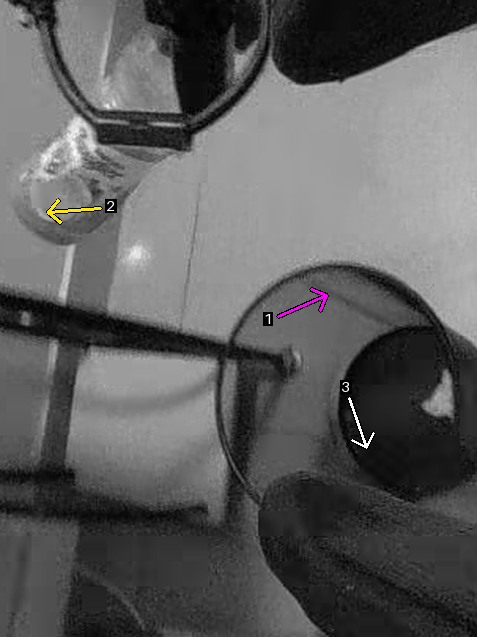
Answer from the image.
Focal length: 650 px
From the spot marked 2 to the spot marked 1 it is 396 mm.
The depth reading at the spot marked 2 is 352 mm.
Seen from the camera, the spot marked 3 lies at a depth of 810 mm.
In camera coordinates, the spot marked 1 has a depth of 692 mm.
